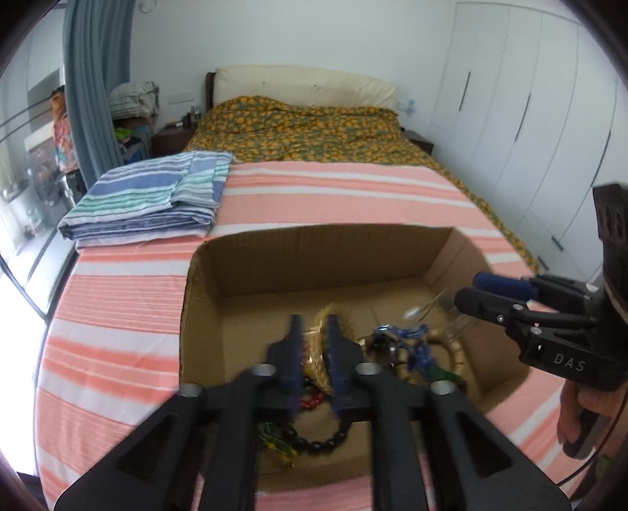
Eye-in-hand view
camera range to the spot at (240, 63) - 1525 mm
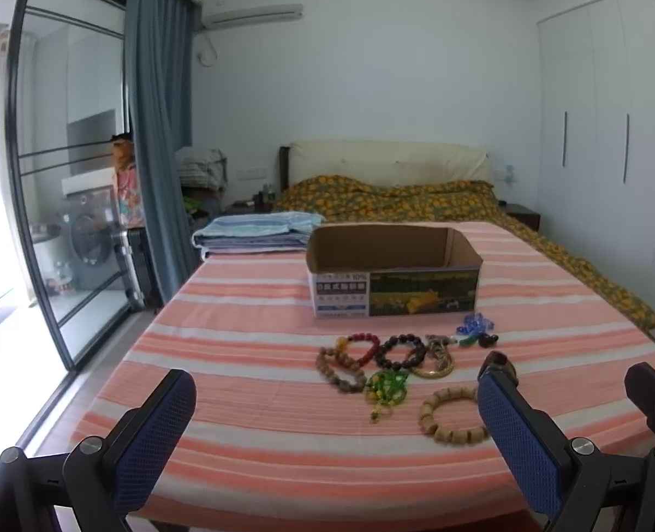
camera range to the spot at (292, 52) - 2401 mm
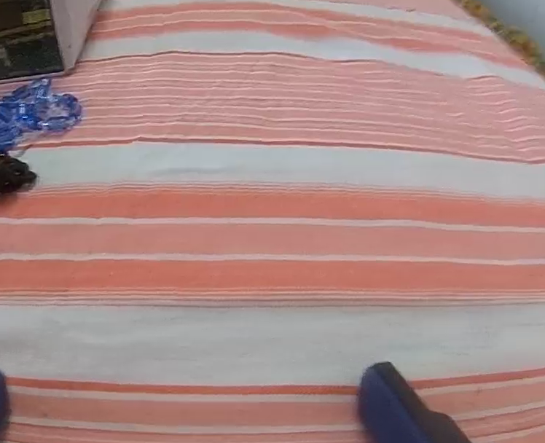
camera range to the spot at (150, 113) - 196 mm
